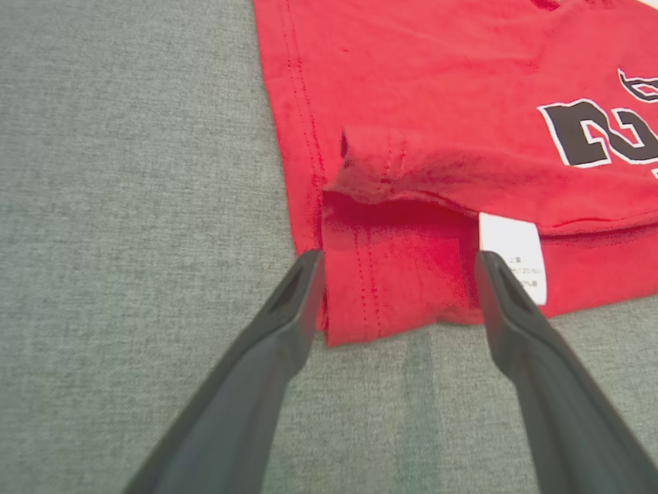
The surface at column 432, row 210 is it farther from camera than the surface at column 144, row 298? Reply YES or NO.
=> YES
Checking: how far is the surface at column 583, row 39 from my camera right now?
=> ~203 millimetres
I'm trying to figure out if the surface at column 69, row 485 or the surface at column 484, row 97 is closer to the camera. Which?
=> the surface at column 69, row 485
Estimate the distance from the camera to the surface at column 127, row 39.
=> ~171 millimetres
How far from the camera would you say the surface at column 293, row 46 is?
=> ~178 millimetres
